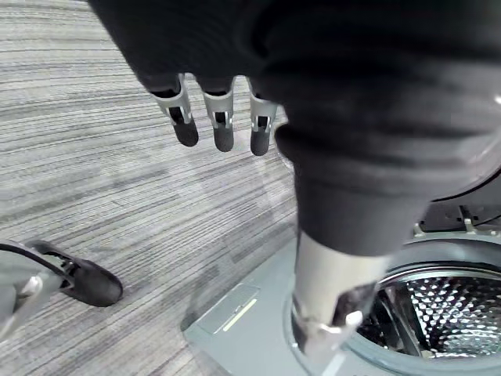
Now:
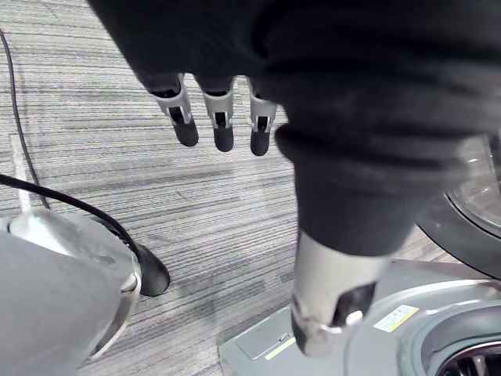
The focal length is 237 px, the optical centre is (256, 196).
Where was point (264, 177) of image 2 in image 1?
[200, 171]
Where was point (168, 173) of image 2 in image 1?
[99, 184]
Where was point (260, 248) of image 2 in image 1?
[208, 238]
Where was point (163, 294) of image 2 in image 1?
[119, 300]
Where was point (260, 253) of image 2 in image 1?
[209, 242]
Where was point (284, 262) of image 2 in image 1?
[233, 245]
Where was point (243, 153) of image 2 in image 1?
[175, 151]
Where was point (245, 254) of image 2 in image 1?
[194, 246]
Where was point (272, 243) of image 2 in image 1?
[219, 230]
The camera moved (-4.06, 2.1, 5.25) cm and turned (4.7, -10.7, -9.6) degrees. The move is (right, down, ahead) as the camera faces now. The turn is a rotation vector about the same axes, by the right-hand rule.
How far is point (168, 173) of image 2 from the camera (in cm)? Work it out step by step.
Same point in image 1: (99, 184)
Lens distortion: small
With the camera's turn undone = (99, 184) rotated by (-4.7, 10.7, 9.6) degrees = (159, 184)
Shift in y = 184 - 173 = 11 px
Pixels from centre = 184 - 196 = -12 px
Depth = (focal length * move down - pixels from centre * move ahead) / shift = (237 * 2.1 - (-12) * 5.25) / 11 = (497.7 - (-63)) / 11 = 560.7 / 11 = 51.0 cm
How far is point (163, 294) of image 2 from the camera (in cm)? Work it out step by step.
Same point in image 1: (119, 300)
Lens distortion: small
With the camera's turn undone = (119, 300) rotated by (-4.7, 10.7, 9.6) degrees = (154, 293)
Shift in x = 154 - 163 = -9 px, too small to triangulate
Depth by eye ≈ 47.8 cm
